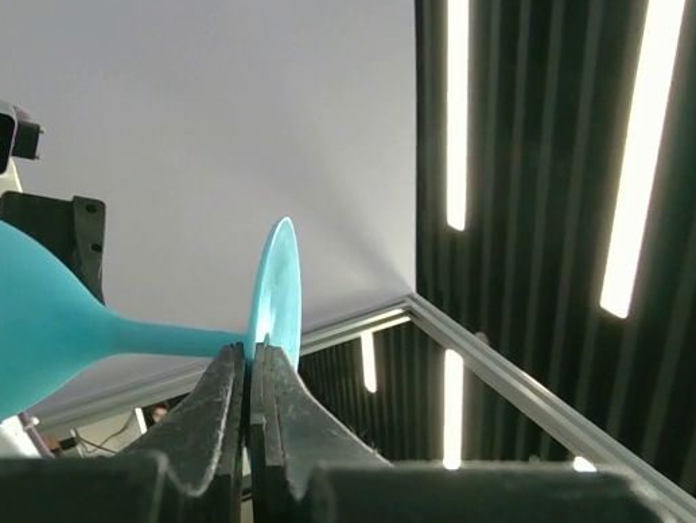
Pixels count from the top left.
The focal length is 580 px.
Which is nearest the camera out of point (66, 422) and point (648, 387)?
Point (66, 422)

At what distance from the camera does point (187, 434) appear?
0.3 ft

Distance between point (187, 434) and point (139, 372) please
2.7 ft

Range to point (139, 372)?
2.8 ft

